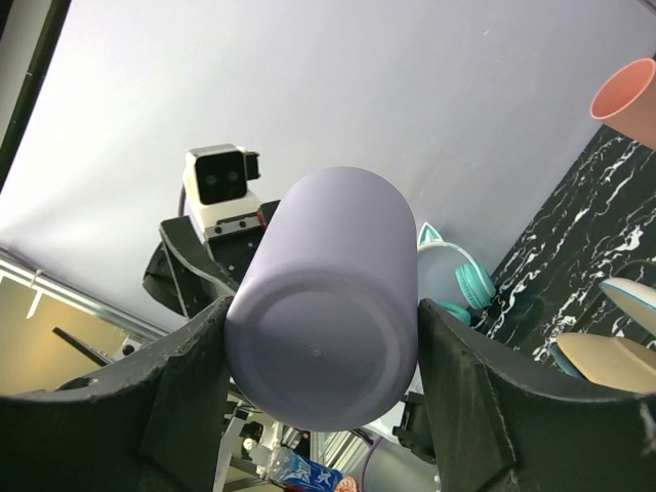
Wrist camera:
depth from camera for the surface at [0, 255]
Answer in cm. 78.5 cm
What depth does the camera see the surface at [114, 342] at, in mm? 879 mm
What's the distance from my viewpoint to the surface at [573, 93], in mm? 733 mm
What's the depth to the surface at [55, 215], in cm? 78.9 cm
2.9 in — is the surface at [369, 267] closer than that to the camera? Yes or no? no
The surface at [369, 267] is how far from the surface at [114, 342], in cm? 92.8 cm
